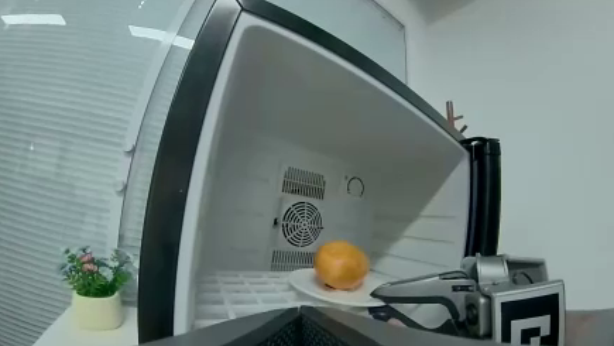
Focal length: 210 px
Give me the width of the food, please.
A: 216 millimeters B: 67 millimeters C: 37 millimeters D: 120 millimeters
B
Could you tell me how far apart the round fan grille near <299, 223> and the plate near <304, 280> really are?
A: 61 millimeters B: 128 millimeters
B
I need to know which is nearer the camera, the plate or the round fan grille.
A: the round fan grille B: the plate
B
